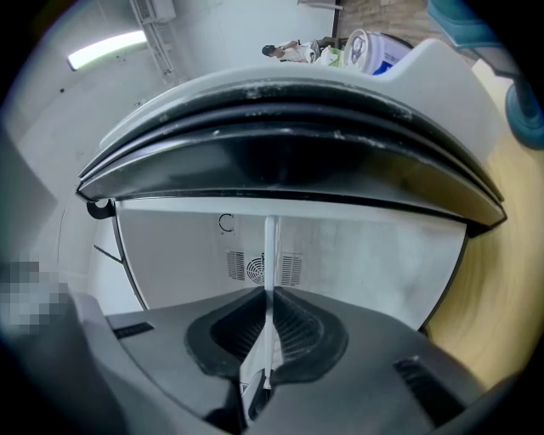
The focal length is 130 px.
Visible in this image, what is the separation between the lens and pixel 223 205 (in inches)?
3.62

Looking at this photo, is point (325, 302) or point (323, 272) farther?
point (323, 272)

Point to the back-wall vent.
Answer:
(259, 268)

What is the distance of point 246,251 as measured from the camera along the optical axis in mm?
318

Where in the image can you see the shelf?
(269, 281)

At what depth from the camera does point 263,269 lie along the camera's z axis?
1.032 ft

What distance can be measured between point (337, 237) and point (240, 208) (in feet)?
0.85

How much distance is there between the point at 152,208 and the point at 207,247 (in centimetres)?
21.6

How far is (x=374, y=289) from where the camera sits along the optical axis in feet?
0.66

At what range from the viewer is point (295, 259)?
1.012 feet

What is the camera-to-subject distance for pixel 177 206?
9.8 cm

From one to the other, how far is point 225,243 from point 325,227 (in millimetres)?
249

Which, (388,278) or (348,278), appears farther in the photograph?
(348,278)

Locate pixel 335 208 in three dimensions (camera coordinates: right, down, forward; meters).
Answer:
(0.042, -0.011, 0.081)

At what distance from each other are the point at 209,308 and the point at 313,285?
1.029 ft

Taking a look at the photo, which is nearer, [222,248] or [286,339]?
[286,339]

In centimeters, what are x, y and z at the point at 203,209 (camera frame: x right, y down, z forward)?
(-5.5, -1.2, 9.5)

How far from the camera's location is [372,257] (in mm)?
220

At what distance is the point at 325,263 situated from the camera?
0.981 feet
